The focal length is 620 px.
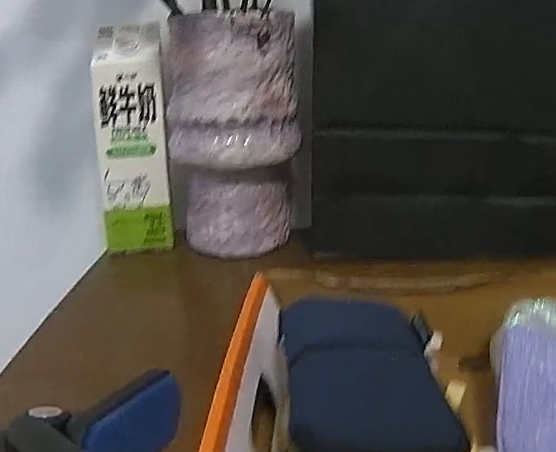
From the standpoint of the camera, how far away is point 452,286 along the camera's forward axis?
40.4 centimetres

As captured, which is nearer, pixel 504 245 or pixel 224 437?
pixel 224 437

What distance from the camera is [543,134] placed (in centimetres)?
56.4

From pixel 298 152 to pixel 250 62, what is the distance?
122mm

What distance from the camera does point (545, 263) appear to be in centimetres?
59.1

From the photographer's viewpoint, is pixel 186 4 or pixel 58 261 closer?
pixel 186 4

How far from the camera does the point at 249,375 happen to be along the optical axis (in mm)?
321

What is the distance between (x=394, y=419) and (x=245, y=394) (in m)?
0.090

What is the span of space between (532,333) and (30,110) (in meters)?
0.650

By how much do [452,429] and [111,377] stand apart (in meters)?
0.279

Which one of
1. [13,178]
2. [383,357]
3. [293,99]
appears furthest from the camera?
[13,178]

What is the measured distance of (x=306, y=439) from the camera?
0.232 m

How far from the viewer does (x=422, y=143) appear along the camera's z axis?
0.587 meters

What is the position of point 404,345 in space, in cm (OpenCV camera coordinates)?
(6.1, 5.8, 29.5)

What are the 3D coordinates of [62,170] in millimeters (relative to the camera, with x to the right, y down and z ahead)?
(-277, -69, 765)

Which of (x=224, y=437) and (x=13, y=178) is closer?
(x=224, y=437)

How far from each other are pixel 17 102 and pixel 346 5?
1.455ft

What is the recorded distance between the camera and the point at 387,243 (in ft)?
2.021

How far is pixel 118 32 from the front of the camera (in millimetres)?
627

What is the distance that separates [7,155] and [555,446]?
724mm

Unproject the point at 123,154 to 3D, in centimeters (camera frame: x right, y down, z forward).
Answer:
(-16.3, -7.3, 63.7)

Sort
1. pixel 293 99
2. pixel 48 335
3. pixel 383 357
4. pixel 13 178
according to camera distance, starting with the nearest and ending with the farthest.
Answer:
pixel 383 357
pixel 48 335
pixel 293 99
pixel 13 178

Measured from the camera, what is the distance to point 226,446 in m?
0.256
